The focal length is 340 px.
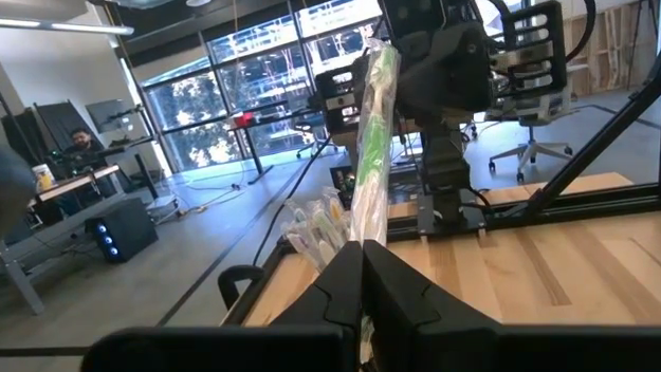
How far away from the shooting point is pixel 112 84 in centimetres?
483.0

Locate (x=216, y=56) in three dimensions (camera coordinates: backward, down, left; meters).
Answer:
(-4.786, -1.806, 1.593)

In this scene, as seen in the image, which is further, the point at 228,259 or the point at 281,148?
the point at 281,148

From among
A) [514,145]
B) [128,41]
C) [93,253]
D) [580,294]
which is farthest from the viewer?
[128,41]

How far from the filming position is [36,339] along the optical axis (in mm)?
2361

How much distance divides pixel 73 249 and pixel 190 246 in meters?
1.43

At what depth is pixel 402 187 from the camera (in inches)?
108.54

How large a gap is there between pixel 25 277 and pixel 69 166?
1139 millimetres

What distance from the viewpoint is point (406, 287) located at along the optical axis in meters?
0.07

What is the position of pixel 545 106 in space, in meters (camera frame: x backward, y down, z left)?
(-2.507, -0.589, -1.586)

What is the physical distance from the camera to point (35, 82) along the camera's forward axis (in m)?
3.94

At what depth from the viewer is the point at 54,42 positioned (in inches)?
165.96

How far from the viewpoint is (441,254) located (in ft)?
2.03

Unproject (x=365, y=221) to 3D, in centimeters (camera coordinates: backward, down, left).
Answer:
(-12.4, 1.3, -1.3)

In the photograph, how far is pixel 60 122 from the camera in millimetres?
3386

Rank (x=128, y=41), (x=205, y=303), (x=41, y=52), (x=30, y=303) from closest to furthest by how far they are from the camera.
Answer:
(x=205, y=303), (x=30, y=303), (x=41, y=52), (x=128, y=41)

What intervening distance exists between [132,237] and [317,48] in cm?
310.3

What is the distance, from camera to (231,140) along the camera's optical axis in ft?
16.73

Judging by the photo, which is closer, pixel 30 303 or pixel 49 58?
pixel 30 303

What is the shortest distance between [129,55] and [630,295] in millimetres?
6066

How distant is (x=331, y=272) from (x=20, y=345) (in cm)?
328.3

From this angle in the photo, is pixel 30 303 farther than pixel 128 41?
No

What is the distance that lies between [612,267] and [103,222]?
3.71 meters
